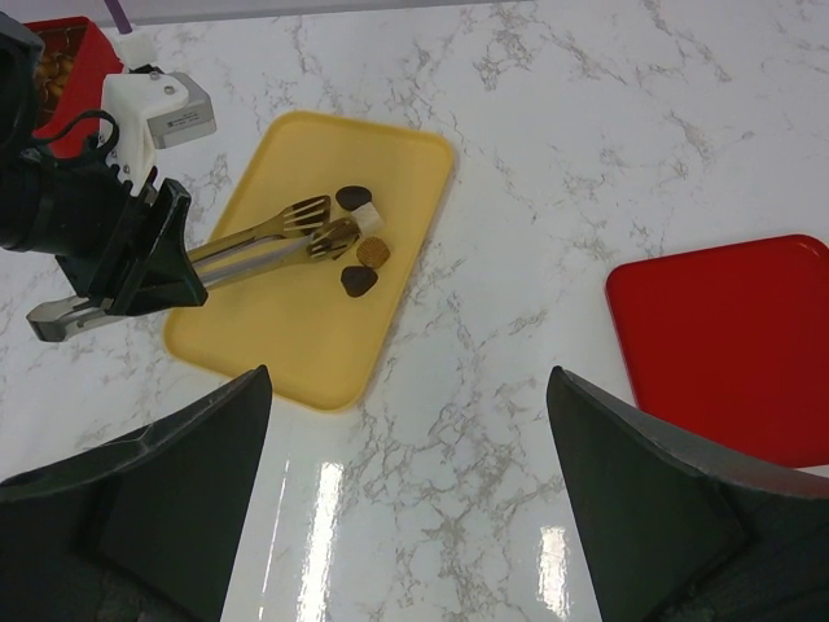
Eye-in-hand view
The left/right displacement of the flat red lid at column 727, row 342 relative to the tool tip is 26 cm to the right.
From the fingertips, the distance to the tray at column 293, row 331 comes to 35 cm.
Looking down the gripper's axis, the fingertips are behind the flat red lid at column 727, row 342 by 16 cm.
